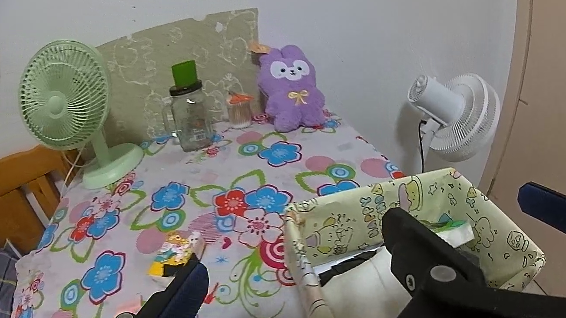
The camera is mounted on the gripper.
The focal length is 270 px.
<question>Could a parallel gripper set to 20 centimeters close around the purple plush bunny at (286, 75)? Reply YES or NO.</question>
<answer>YES.</answer>
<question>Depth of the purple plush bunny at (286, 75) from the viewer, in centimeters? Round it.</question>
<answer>55</answer>
